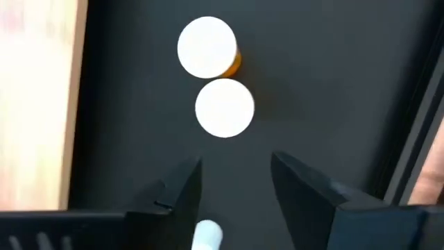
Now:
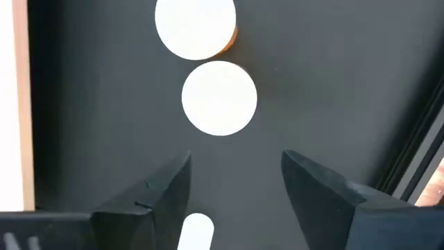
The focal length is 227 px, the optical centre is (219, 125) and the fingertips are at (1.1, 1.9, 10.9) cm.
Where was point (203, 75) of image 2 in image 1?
[212, 90]
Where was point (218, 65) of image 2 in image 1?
[223, 82]
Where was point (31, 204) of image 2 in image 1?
[64, 204]
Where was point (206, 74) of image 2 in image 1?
[214, 89]
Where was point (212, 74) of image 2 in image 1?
[219, 89]
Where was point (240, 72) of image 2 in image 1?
[240, 87]
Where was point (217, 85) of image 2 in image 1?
[222, 96]
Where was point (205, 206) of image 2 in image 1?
[215, 212]
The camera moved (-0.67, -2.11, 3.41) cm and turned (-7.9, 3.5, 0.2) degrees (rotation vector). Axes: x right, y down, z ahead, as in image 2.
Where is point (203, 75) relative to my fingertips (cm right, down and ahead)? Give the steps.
In image 1: (212, 90)
Lens distortion: small
Corrected for the turn = (212, 90) rotated by (7.9, -3.5, -0.2) degrees = (197, 57)
Shift in y = 57 - 75 = -18 px
Pixels from centre = 57 - 125 = -68 px
Depth = (focal length · move down - pixels from centre · move ahead) / shift = (227 · (-2.11) - (-68) · 3.41) / (-18) = (-478.97 - (-231.88)) / (-18) = -247.09 / (-18) = 13.7 cm
Right of the camera = (x - centre x) · depth / focal length = (203 - 219) · 13.7 / 227 = -1.0 cm
Down from the camera = (y - centre y) · depth / focal length = (75 - 125) · 13.7 / 227 = -3.0 cm
From the fingertips = (right, down, depth) - fingertips = (-1.0, -3.0, 13.7) - (1.1, 1.9, 10.9) = (-2.1, -4.9, 2.8) cm
Is that point where the fingertips would close? no
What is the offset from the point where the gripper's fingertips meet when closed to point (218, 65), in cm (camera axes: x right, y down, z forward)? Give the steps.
In image 1: (223, 82)
Lens distortion: small
Corrected for the turn = (223, 82) rotated by (7.9, -3.5, -0.2) degrees = (209, 48)
Shift in y = 48 - 65 = -17 px
Pixels from centre = 48 - 125 = -77 px
Depth = (focal length · move down - pixels from centre · move ahead) / shift = (227 · (-2.11) - (-77) · 3.41) / (-17) = (-478.97 - (-262.57)) / (-17) = -216.4 / (-17) = 12.7 cm
Right of the camera = (x - centre x) · depth / focal length = (218 - 219) · 12.7 / 227 = -0.1 cm
Down from the camera = (y - centre y) · depth / focal length = (65 - 125) · 12.7 / 227 = -3.4 cm
From the fingertips = (right, down, depth) - fingertips = (-0.1, -3.4, 12.7) - (1.1, 1.9, 10.9) = (-1.2, -5.3, 1.8) cm
Is that point where the fingertips would close? no
